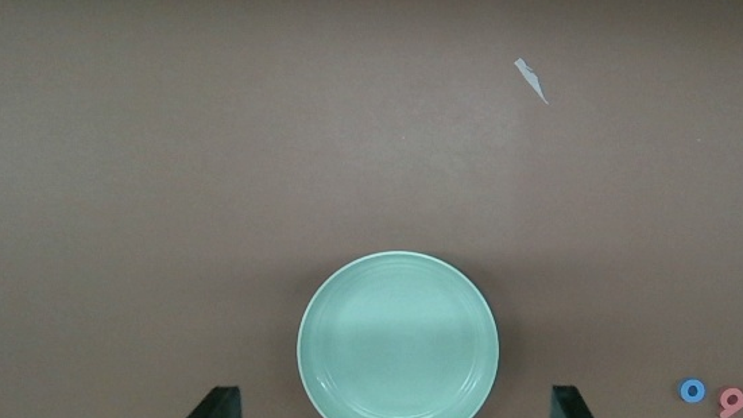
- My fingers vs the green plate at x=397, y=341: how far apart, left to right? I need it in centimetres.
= left: 2.4
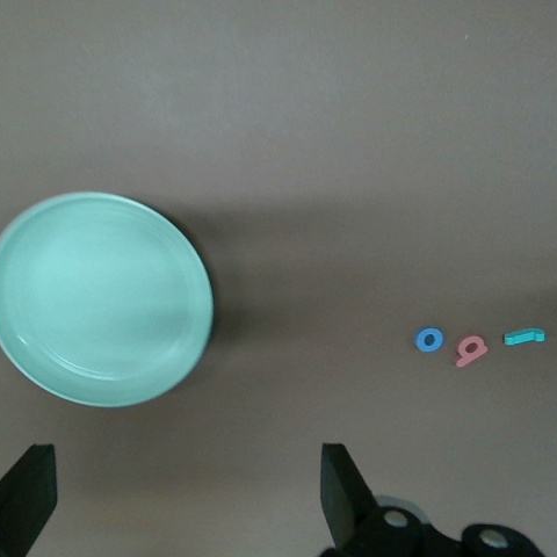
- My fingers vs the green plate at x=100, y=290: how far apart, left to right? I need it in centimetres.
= left: 9.9
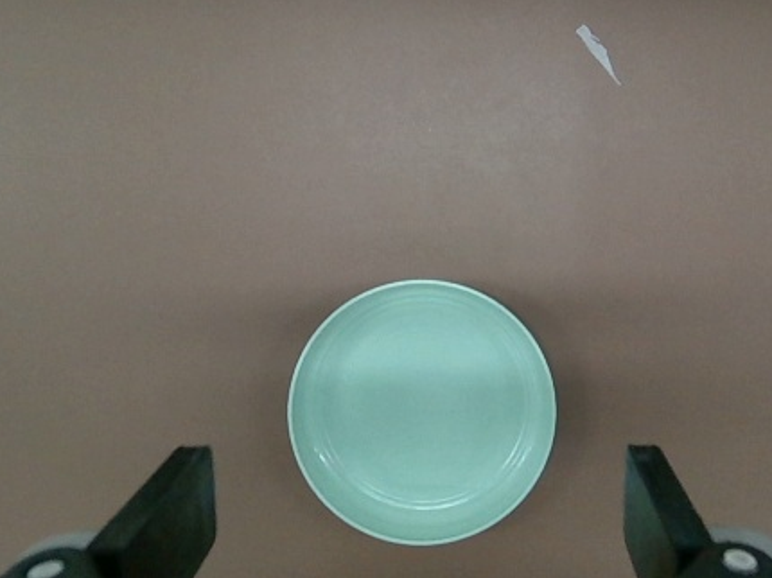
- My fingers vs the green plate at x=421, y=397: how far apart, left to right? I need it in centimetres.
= left: 2.4
